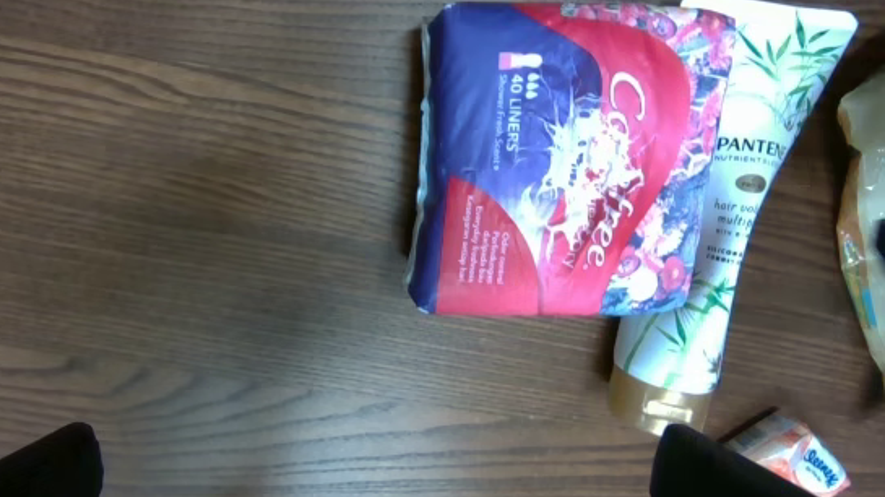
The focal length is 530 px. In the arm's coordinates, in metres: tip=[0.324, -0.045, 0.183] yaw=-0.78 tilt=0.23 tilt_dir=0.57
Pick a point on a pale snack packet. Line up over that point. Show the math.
Pale snack packet: pixel (778, 444)
Where the gripper would land: (346, 247)
Error right in the image ≈ 0.250 m
Error up in the image ≈ -0.110 m
Image right, in the arm's axes = (cos(yaw), sin(yaw)) = (cos(-0.78), sin(-0.78)) = (0.711, -0.703)
Image up, in the arm's axes = (-sin(yaw), cos(yaw)) = (0.703, 0.711)
Move = error right × image right + error up × image up = 0.250 × (0.711, -0.703) + (-0.110) × (0.703, 0.711) = (0.100, -0.254) m
Goal = tip + move = (0.324, -0.045) + (0.100, -0.254) = (0.424, -0.299) m
Length of the move = √(0.100² + (-0.254)²) = 0.273 m
Lined up already (within 0.02 m)? 0.273 ≥ 0.02, so no
